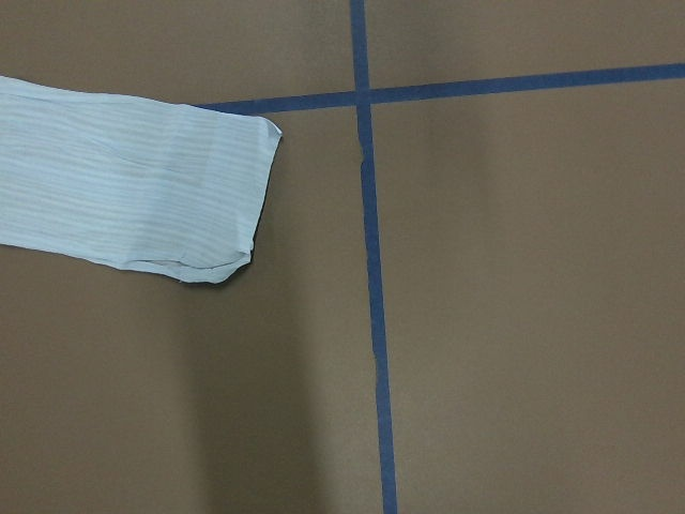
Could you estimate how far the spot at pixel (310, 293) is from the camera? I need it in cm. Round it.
~35 centimeters

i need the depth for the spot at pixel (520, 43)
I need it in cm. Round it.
~34 centimeters

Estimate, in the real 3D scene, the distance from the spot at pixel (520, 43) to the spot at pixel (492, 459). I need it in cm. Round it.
~29 centimeters

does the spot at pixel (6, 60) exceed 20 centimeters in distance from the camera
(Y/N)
Y

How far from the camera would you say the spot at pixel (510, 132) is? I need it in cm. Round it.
~34 centimeters

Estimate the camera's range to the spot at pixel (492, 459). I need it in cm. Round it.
~35 centimeters

